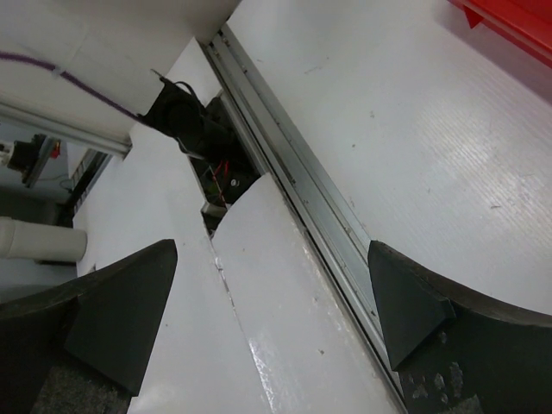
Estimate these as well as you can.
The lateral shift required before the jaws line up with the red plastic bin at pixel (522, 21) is seventeen centimetres to the right.
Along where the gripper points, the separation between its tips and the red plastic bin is seventeen centimetres.
